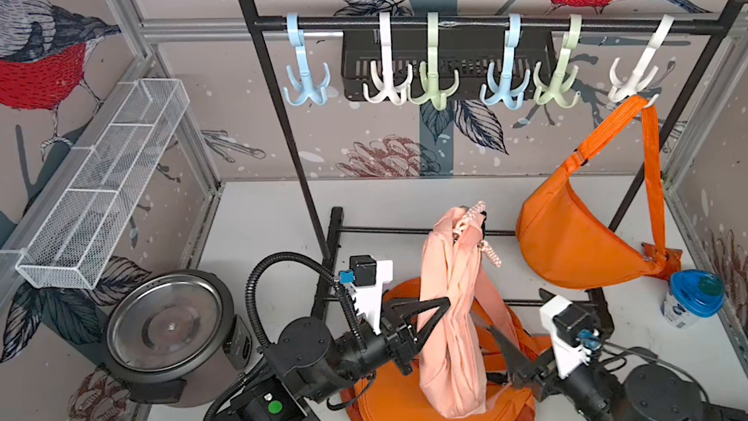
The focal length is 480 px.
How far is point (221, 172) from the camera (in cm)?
126.4
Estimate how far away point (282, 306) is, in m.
1.001
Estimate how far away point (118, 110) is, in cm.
85.3
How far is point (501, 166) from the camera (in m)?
1.253
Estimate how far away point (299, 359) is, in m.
0.499
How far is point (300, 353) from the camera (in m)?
0.503
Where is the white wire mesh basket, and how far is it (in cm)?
(113, 166), 82.6 cm
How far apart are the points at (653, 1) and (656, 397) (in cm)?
80.8
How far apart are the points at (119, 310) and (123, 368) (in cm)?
11.1
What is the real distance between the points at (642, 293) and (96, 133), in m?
1.078
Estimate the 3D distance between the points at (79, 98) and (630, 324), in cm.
109.8
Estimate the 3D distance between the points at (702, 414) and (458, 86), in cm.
50.6
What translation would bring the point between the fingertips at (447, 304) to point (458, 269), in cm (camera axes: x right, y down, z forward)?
1.4, -4.7, -0.2
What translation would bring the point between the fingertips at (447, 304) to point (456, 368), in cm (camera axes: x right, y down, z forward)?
1.0, 8.1, -1.2
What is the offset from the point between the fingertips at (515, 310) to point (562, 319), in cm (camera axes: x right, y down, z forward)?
2.2, -1.6, -12.9
